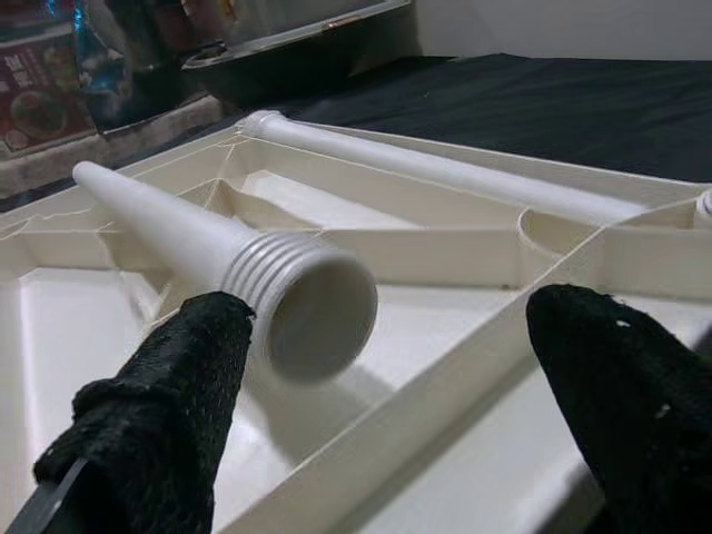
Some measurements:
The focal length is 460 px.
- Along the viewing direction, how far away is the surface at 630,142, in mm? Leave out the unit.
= 300
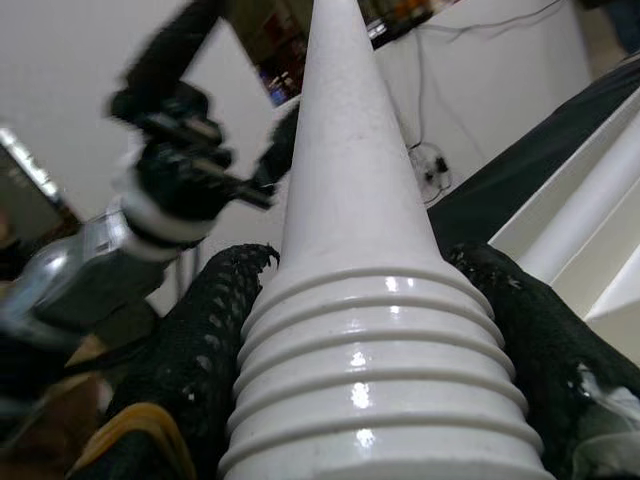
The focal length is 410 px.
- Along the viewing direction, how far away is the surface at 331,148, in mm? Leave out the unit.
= 91
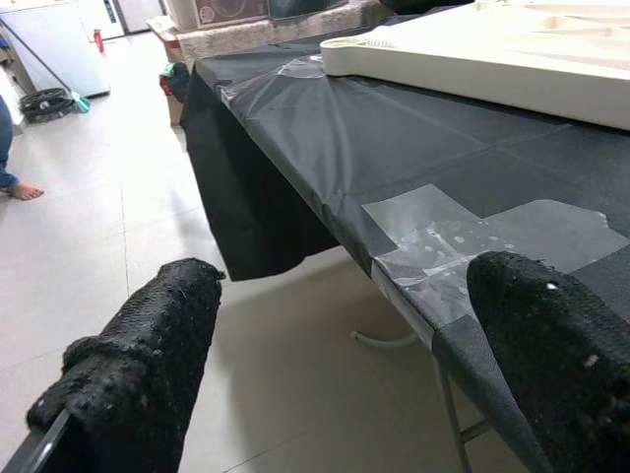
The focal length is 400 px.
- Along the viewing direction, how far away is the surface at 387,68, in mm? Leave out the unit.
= 464
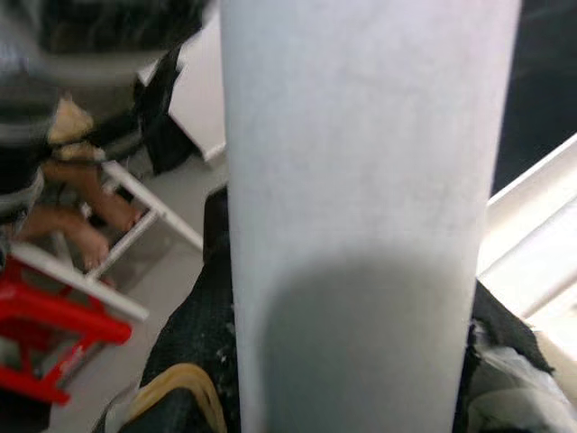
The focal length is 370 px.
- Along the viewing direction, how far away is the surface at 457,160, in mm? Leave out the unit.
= 51
